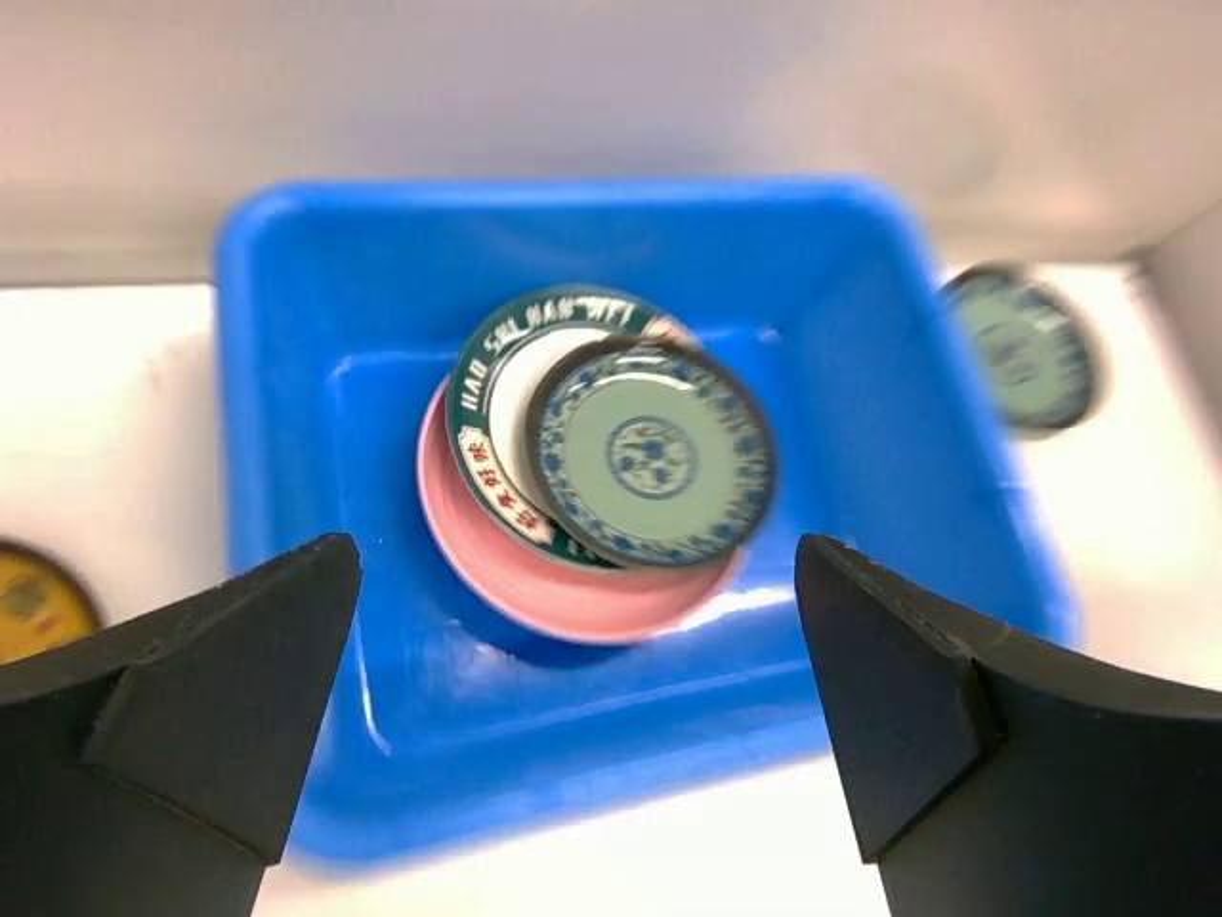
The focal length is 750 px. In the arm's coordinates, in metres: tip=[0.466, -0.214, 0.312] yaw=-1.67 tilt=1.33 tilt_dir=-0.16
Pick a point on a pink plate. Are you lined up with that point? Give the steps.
Pink plate: at (562, 600)
Going straight down, the gripper lands at: (478, 718)
Offset right in the image ≈ 0.038 m
Offset up in the image ≈ 0.056 m
Image right, in the arm's axes = (cos(yaw), sin(yaw)) = (cos(-1.67), sin(-1.67)) = (-0.099, -0.995)
Image up, in the arm's axes = (-sin(yaw), cos(yaw)) = (0.995, -0.099)
Move = offset right * image right + offset up * image up = 0.038 * (-0.099, -0.995) + 0.056 * (0.995, -0.099) = (0.052, -0.043) m
New position = tip + move = (0.466, -0.214) + (0.052, -0.043) = (0.518, -0.257) m
Length of the move = sqrt(0.052^2 + (-0.043)^2) = 0.067 m
Lined up (within 0.02 m)? 0.067 >= 0.02, so no
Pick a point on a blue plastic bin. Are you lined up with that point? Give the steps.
Blue plastic bin: at (354, 285)
Going straight down, the gripper lands at: (478, 718)
Offset right in the image ≈ -0.089 m
Offset up in the image ≈ 0.220 m
Image right, in the arm's axes = (cos(yaw), sin(yaw)) = (cos(-1.67), sin(-1.67)) = (-0.099, -0.995)
Image up, in the arm's axes = (-sin(yaw), cos(yaw)) = (0.995, -0.099)
Move = offset right * image right + offset up * image up = -0.089 * (-0.099, -0.995) + 0.220 * (0.995, -0.099) = (0.228, 0.067) m
New position = tip + move = (0.466, -0.214) + (0.228, 0.067) = (0.694, -0.147) m
Length of the move = sqrt(0.228^2 + 0.067^2) = 0.238 m
Lined up (within 0.02 m)? 0.238 >= 0.02, so no
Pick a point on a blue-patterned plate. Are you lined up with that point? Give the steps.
Blue-patterned plate: at (652, 444)
Going straight down, the gripper lands at: (478, 718)
Offset right in the image ≈ 0.091 m
Offset up in the image ≈ 0.156 m
Image right, in the arm's axes = (cos(yaw), sin(yaw)) = (cos(-1.67), sin(-1.67)) = (-0.099, -0.995)
Image up, in the arm's axes = (-sin(yaw), cos(yaw)) = (0.995, -0.099)
Move = offset right * image right + offset up * image up = 0.091 * (-0.099, -0.995) + 0.156 * (0.995, -0.099) = (0.146, -0.106) m
New position = tip + move = (0.466, -0.214) + (0.146, -0.106) = (0.612, -0.320) m
Length of the move = sqrt(0.146^2 + (-0.106)^2) = 0.180 m
Lined up (within 0.02 m)? 0.180 >= 0.02, so no
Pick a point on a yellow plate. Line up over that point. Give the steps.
Yellow plate: at (48, 612)
Going straight down, the gripper lands at: (478, 718)
Offset right in the image ≈ -0.222 m
Offset up in the image ≈ 0.046 m
Image right, in the arm's axes = (cos(yaw), sin(yaw)) = (cos(-1.67), sin(-1.67)) = (-0.099, -0.995)
Image up, in the arm's axes = (-sin(yaw), cos(yaw)) = (0.995, -0.099)
Move = offset right * image right + offset up * image up = -0.222 * (-0.099, -0.995) + 0.046 * (0.995, -0.099) = (0.068, 0.216) m
New position = tip + move = (0.466, -0.214) + (0.068, 0.216) = (0.534, 0.002) m
Length of the move = sqrt(0.068^2 + 0.216^2) = 0.226 m
Lined up to begin with (within 0.02 m)? 0.226 >= 0.02, so no
